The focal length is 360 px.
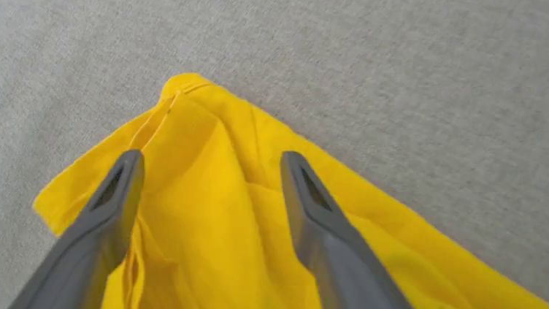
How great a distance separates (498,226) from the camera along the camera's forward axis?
0.14 metres

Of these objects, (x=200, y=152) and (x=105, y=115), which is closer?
(x=200, y=152)

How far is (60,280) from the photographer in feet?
0.21

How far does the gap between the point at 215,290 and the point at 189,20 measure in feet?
0.50

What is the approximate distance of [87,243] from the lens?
2.81 inches

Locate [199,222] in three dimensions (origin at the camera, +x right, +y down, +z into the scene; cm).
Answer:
(-3.0, 2.7, 14.4)

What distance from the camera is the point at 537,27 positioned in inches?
6.43

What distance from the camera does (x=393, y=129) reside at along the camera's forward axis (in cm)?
16.2

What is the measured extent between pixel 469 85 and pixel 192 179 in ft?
0.40

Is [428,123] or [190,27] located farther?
[190,27]

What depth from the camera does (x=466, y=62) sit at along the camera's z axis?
165 millimetres

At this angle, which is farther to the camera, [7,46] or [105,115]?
[7,46]

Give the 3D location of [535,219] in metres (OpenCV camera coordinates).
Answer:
(0.090, 0.022, 0.142)

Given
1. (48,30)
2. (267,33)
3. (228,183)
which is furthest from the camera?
(48,30)

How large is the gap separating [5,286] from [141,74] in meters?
0.14

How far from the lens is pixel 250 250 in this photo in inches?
5.32

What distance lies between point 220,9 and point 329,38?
6.9cm

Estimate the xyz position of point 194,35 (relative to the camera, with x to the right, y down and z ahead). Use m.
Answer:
(-0.047, -0.070, 0.202)

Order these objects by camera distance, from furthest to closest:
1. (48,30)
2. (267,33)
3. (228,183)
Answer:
1. (48,30)
2. (267,33)
3. (228,183)

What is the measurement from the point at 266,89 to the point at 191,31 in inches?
2.53

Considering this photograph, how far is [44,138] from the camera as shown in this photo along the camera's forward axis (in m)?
0.21

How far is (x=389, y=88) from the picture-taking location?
16.8 centimetres
